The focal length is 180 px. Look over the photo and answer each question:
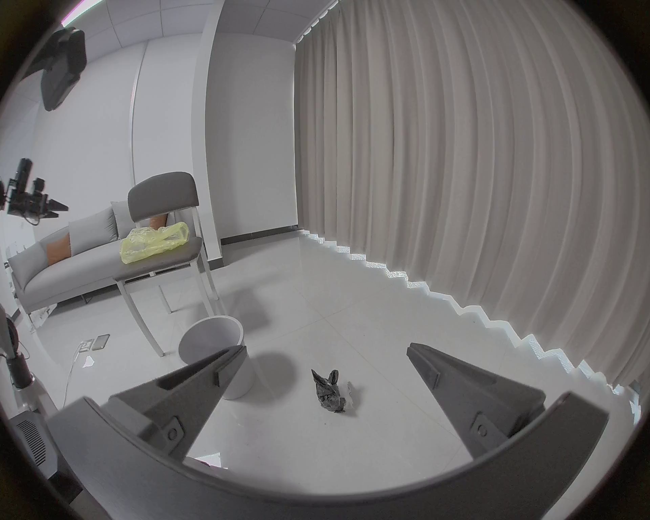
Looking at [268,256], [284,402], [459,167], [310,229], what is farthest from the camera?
[310,229]

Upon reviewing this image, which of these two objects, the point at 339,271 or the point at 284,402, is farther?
the point at 339,271

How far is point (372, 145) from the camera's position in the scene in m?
1.153

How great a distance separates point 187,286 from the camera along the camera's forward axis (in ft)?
3.827

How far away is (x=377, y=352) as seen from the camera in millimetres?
686

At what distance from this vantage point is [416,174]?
1.003 metres

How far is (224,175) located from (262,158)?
1.699ft

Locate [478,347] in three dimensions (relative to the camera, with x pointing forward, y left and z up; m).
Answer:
(0.623, -0.736, -0.415)

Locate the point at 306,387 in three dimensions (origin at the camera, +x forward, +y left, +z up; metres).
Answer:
(0.550, 0.068, -0.457)

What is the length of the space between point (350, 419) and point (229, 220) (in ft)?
7.392

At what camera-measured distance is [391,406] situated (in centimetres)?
46.7

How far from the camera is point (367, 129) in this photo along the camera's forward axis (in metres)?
1.188

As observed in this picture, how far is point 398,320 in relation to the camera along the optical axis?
2.823 feet

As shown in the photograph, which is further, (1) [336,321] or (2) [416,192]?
(2) [416,192]

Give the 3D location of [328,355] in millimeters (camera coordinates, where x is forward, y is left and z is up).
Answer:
(683, -12, -398)

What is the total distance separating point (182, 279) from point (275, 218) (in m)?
1.414

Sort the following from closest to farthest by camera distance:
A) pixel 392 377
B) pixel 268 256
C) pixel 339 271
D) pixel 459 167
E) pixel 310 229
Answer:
1. pixel 392 377
2. pixel 459 167
3. pixel 339 271
4. pixel 268 256
5. pixel 310 229

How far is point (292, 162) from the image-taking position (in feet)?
7.169

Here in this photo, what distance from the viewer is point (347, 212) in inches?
64.46

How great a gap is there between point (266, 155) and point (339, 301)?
201.2cm

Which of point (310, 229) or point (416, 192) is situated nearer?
point (416, 192)

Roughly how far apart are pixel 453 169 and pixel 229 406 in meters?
1.430

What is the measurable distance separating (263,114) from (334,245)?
189.6 centimetres
